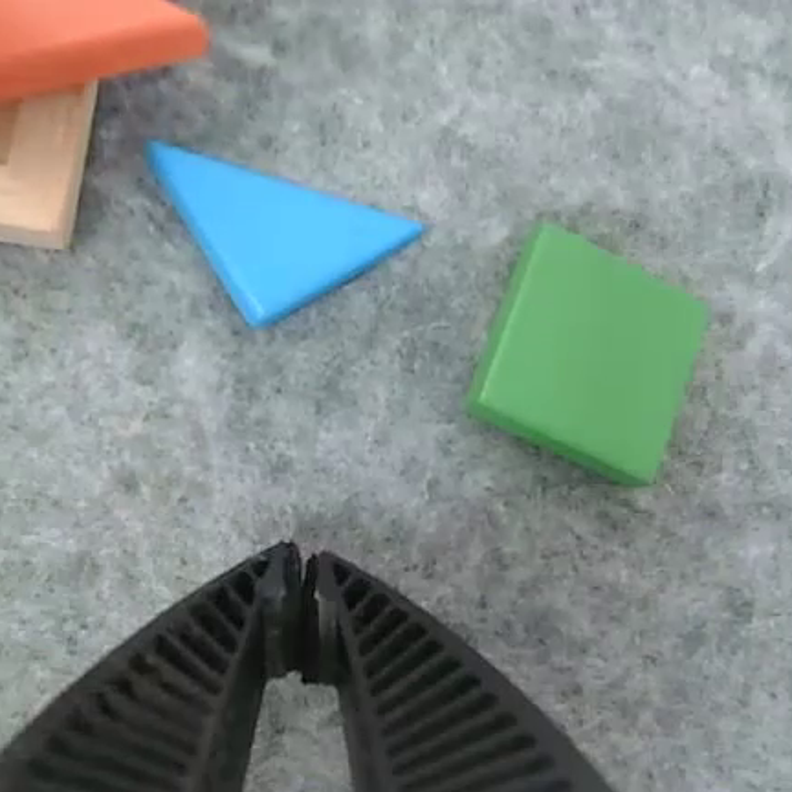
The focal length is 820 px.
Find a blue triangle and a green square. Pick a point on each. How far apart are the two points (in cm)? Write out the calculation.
Blue triangle: at (275, 235), depth ≈ 13.6 cm
Green square: at (591, 352), depth ≈ 14.3 cm
Offset across the image ≈ 5.7 cm
Depth offset = 14.3 − 13.6 = 0.7 cm
Distance = √(offset across the image² + depth offset²) = √(5.7² + 0.7²) = 5.7 cm
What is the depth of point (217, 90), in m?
0.145
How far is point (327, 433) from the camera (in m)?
0.142
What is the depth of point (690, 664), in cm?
15.0
